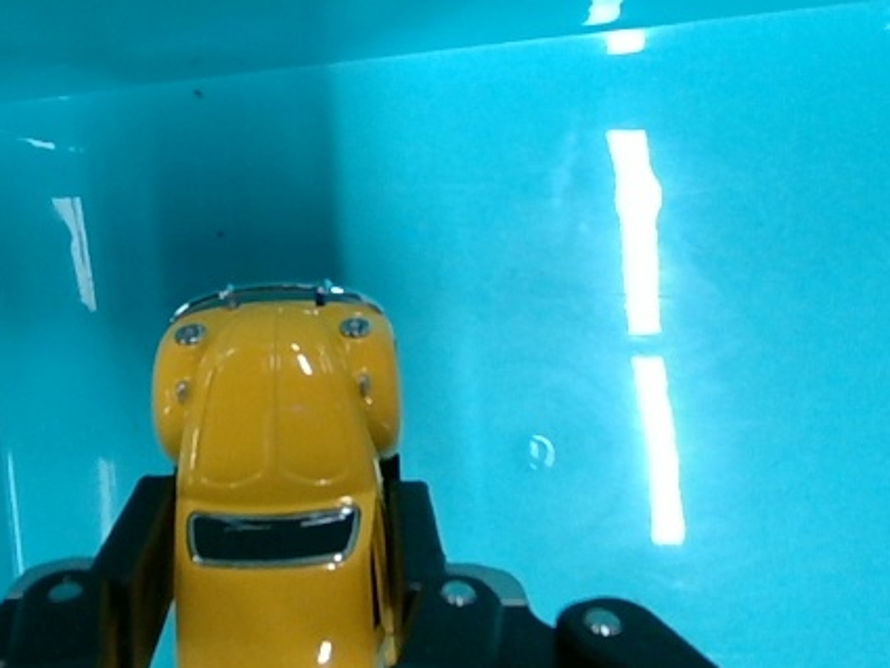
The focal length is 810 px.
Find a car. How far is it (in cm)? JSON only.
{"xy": [279, 484], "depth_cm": 14.2}
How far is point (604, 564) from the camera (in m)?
0.213
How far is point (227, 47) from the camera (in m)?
0.187
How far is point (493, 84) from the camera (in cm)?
21.2
